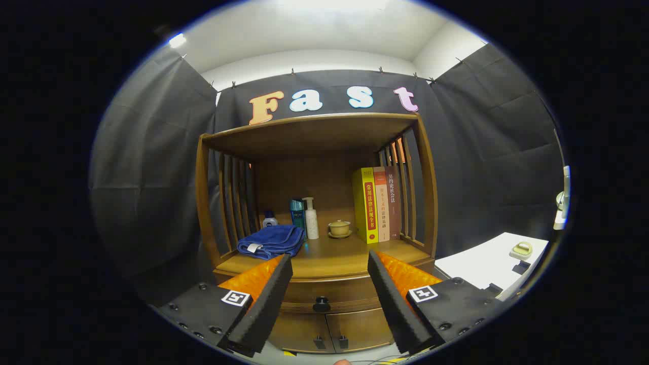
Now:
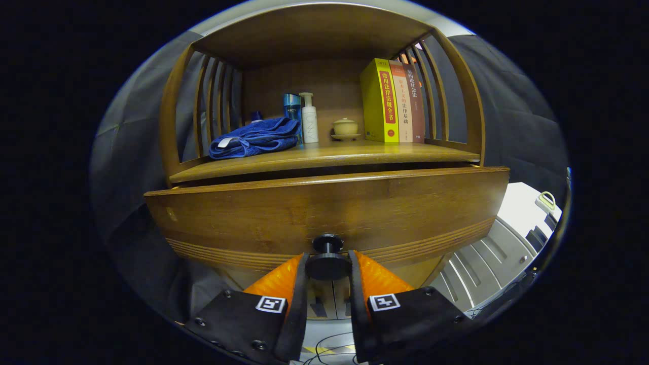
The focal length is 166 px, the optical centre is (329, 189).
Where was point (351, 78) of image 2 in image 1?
[344, 178]
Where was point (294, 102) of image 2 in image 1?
[298, 207]
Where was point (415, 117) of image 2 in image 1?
[392, 220]
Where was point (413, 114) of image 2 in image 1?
[391, 218]
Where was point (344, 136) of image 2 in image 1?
[338, 236]
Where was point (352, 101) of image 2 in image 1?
[345, 199]
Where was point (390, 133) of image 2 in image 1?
[371, 236]
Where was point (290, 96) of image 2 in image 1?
[295, 202]
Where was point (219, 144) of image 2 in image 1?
[248, 248]
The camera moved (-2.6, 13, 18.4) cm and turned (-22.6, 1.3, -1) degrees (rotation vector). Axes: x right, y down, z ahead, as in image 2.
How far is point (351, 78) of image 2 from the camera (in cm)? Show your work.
Same point in image 1: (344, 178)
Lens distortion: too large to triangulate
Depth ≈ 46.7 cm
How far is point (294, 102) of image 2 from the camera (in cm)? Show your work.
Same point in image 1: (298, 207)
Lens distortion: too large to triangulate
Depth ≈ 44.0 cm
